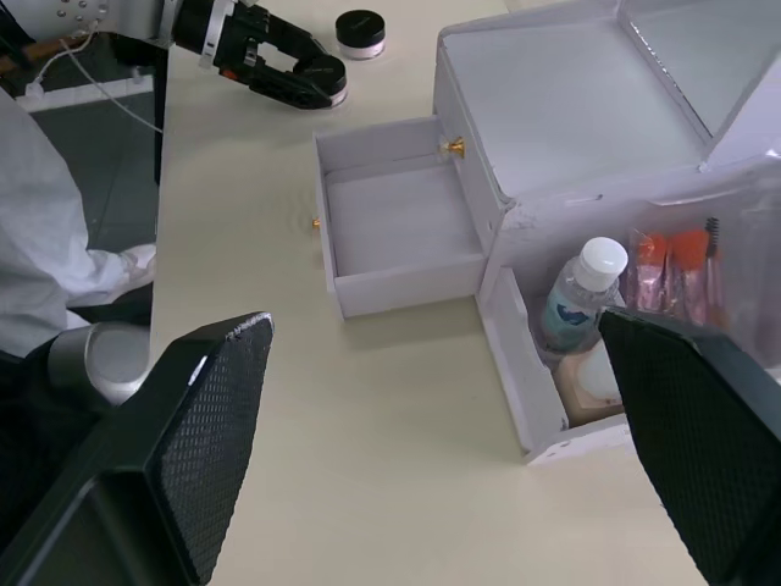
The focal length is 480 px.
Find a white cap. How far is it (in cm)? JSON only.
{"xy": [603, 259], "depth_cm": 26.6}
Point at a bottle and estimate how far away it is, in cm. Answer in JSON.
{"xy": [587, 283], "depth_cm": 27.2}
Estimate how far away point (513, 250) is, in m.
0.306
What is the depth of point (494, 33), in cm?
35.4
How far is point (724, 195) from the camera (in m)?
0.301
